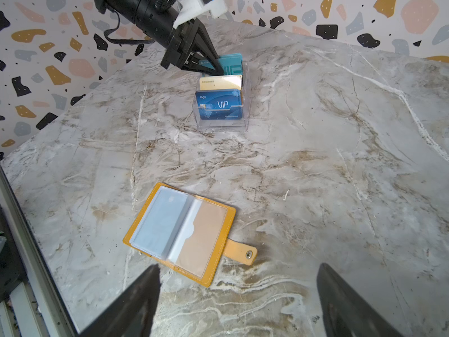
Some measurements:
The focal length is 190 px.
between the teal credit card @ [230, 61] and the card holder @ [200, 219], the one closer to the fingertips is the card holder.
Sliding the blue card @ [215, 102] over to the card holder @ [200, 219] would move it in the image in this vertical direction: down.
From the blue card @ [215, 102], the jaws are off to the right as seen in the photo.
